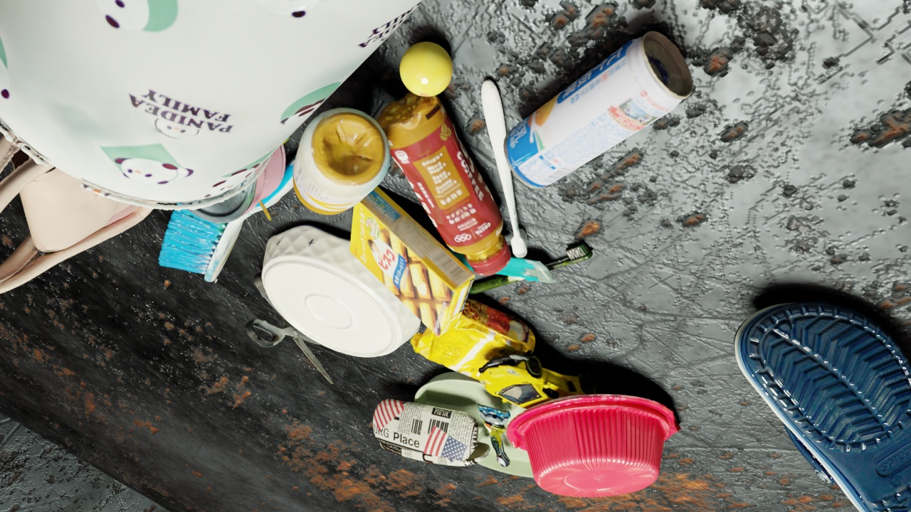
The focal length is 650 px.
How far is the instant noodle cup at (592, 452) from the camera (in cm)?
73.0
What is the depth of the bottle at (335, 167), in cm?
56.1
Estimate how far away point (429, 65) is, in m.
0.475
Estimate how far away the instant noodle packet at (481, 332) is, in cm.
73.4
